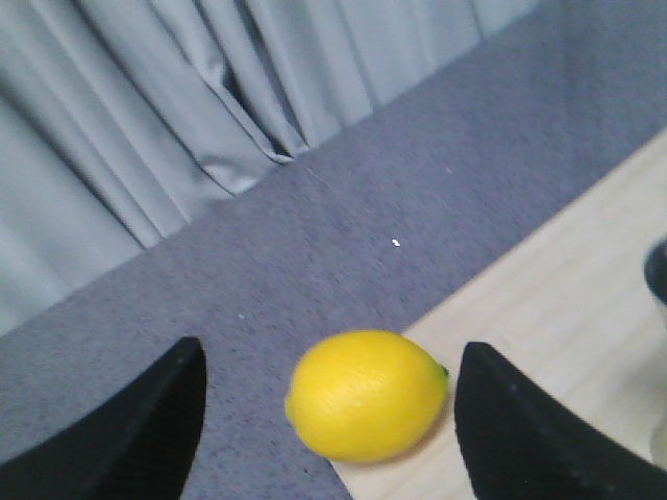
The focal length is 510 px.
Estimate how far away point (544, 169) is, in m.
0.47
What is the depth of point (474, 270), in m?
0.40
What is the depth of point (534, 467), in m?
0.08
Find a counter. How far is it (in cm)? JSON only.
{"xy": [314, 250], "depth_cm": 49.1}
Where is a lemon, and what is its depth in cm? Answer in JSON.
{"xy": [367, 395], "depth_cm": 25.7}
